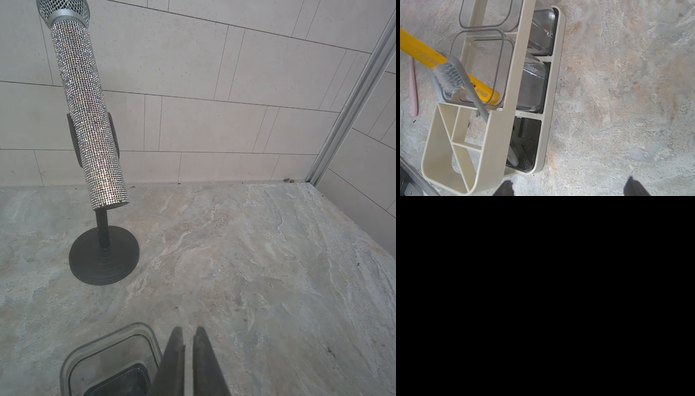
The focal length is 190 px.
Q1. In which direction and by how much should the end effector translate sideways to align with the cream toothbrush holder @ (519, 39)? (in centimeters) Digits only. Use signs: + is left.
A1. 5.5

Q2. Based on the wrist camera, what up or down move of the end effector aligns it with the grey toothbrush @ (447, 79)? (in centimeters) Digits only. Count up as positive.
A2. 1.8

Q3. what is distance of the grey toothbrush @ (447, 79) to the camera
(in centimeters) Digits only.
A3. 15.7

Q4. Sideways, where's the grey toothbrush @ (447, 79) compared to the fingertips? (in centimeters) Digits only. Count left as positive.
A4. 10.0

Q5. depth from camera for the cream toothbrush holder @ (519, 39)
(in centimeters) Digits only.
A5. 20.7

